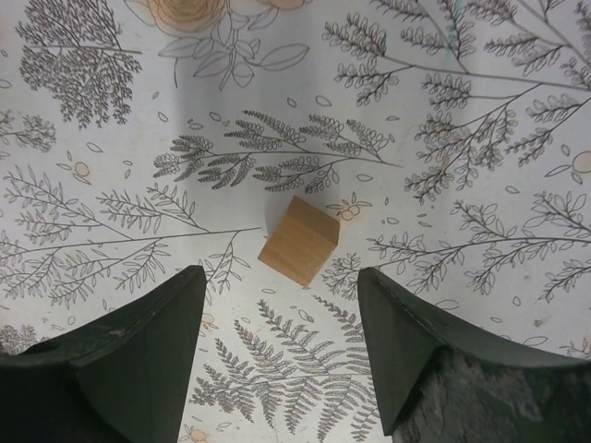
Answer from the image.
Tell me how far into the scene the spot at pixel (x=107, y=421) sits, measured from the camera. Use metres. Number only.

0.068

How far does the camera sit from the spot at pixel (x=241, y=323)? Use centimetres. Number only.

21.3

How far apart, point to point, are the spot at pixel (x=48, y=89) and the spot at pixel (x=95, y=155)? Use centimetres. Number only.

3.6

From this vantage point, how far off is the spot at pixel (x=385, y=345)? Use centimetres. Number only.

11.2

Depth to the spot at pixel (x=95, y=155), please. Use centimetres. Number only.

19.0

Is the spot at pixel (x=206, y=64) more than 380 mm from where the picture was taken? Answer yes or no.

No.

